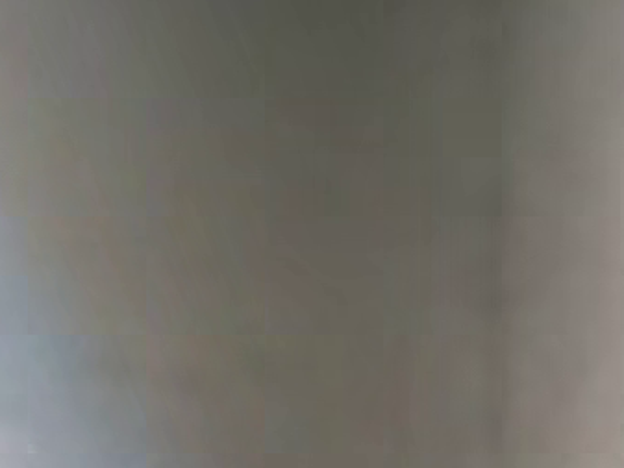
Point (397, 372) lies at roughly 4 cm from the camera.
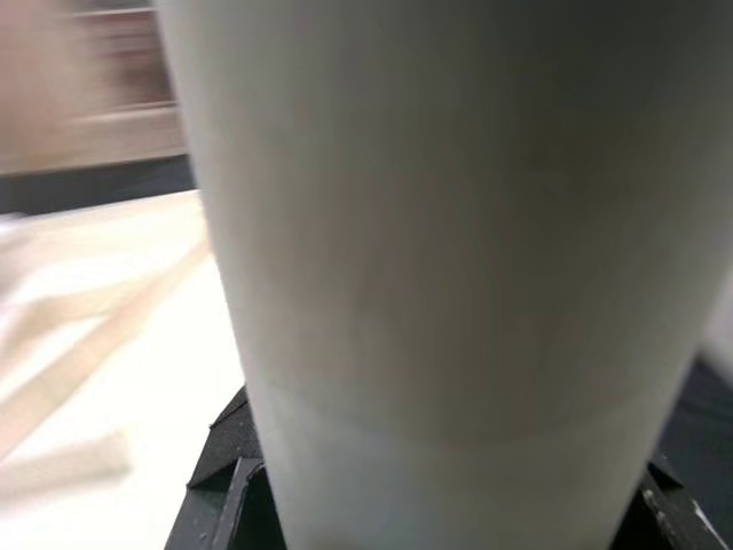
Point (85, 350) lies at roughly 32 cm from the camera.
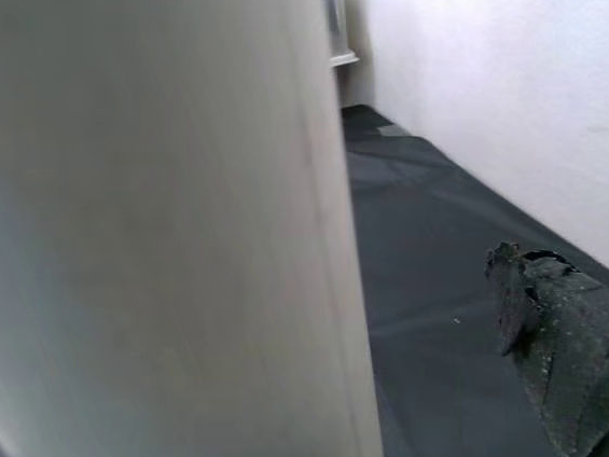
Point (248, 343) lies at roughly 5 cm from the camera.
